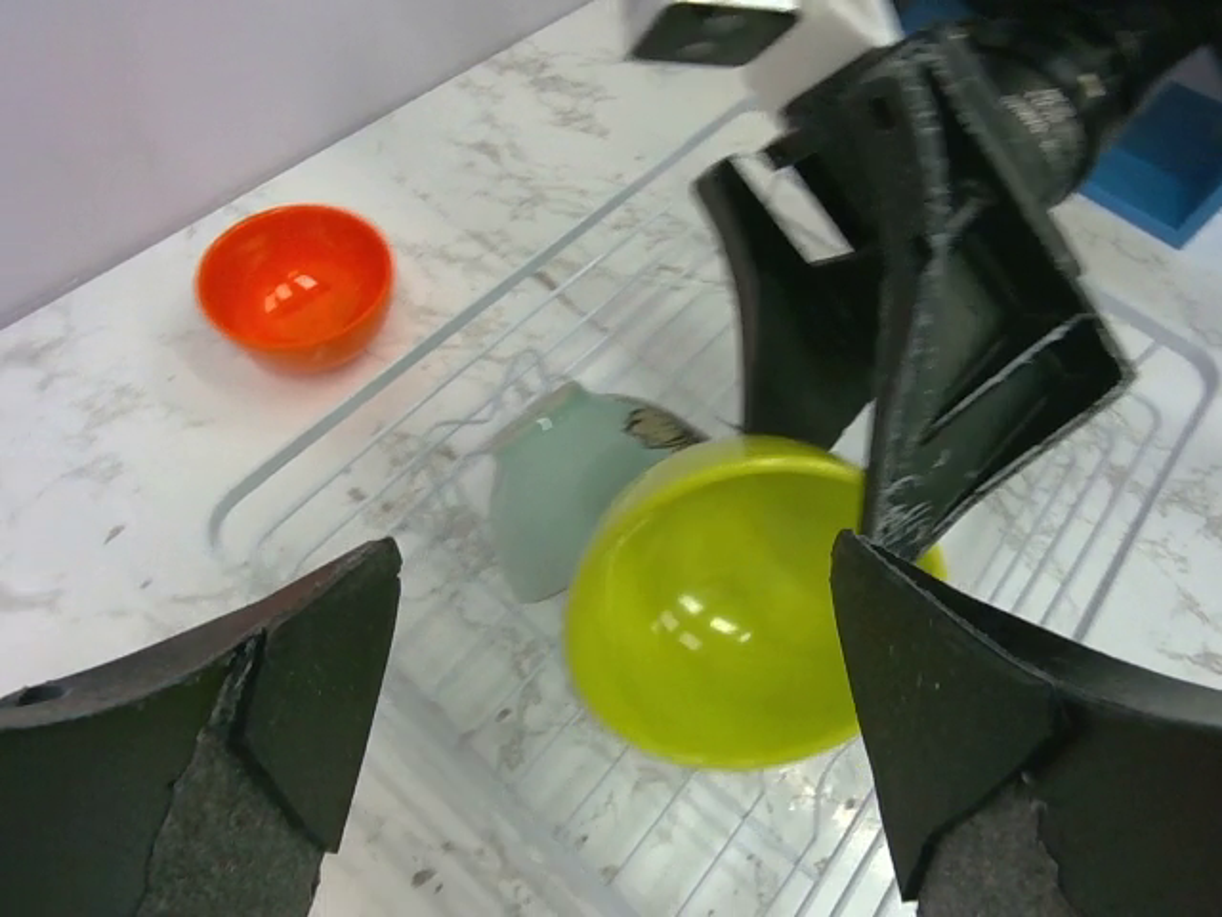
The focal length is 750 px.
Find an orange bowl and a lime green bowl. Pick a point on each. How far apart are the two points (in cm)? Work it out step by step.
Orange bowl: at (294, 281), depth: about 46.5 cm
Lime green bowl: at (701, 648), depth: about 24.2 cm
Difference in the image plane: about 28.8 cm
Depth difference = 46.5 - 24.2 = 22.3 cm
Distance = sqrt(difference in the image plane^2 + depth difference^2) = sqrt(28.8^2 + 22.3^2) = 36.4 cm
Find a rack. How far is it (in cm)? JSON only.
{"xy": [621, 306], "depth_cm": 51.6}
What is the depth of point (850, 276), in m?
0.254
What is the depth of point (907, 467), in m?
0.189
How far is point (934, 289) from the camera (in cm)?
18.0
